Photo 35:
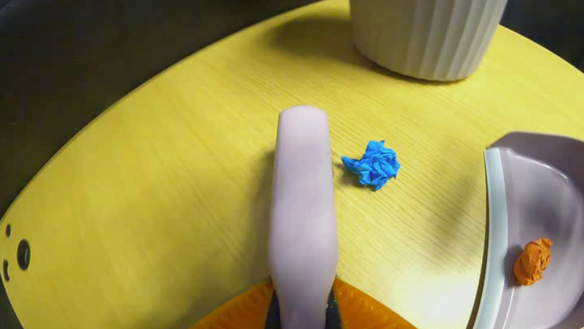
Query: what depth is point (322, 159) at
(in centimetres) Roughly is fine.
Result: 14 cm
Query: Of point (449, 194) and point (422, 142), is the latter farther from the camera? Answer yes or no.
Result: yes
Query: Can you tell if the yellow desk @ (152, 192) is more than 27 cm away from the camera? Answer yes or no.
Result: no
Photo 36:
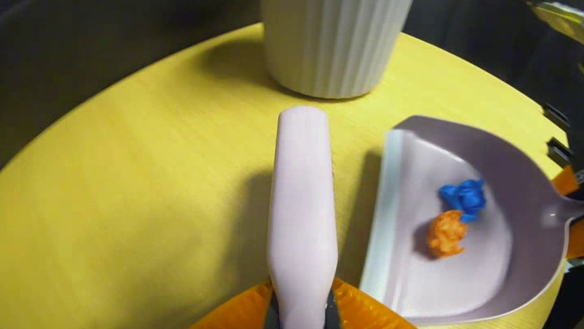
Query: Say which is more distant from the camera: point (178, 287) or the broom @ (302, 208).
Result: point (178, 287)
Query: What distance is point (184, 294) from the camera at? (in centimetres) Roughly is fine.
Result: 17 cm
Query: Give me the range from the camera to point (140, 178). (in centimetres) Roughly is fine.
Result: 23 cm
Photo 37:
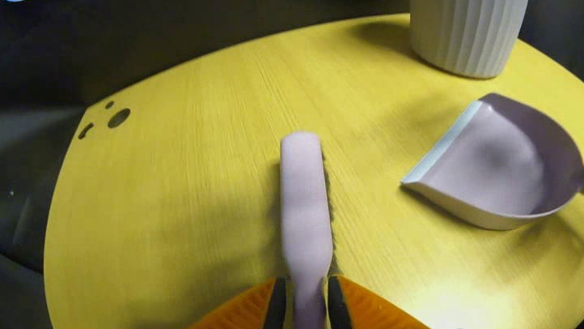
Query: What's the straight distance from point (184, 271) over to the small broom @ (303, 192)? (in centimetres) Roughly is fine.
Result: 14 cm
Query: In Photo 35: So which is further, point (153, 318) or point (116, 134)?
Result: point (116, 134)
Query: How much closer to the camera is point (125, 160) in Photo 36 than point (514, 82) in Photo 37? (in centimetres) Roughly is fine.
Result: 4 cm
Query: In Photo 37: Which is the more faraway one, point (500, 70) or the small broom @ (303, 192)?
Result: point (500, 70)
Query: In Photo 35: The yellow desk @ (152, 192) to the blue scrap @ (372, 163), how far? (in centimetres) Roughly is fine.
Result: 19 cm
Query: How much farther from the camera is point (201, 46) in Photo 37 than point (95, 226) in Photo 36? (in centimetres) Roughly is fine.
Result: 22 cm
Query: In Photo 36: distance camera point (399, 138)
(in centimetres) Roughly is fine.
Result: 23 cm
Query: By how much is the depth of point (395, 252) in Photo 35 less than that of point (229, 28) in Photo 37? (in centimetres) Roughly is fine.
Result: 24 cm
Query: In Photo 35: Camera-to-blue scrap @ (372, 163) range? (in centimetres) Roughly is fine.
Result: 18 cm
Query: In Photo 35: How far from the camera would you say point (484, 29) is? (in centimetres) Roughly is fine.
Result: 16 cm
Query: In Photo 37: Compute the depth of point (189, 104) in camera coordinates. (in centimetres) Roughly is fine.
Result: 35 cm
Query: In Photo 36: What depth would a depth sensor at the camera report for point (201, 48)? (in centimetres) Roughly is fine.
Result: 39 cm
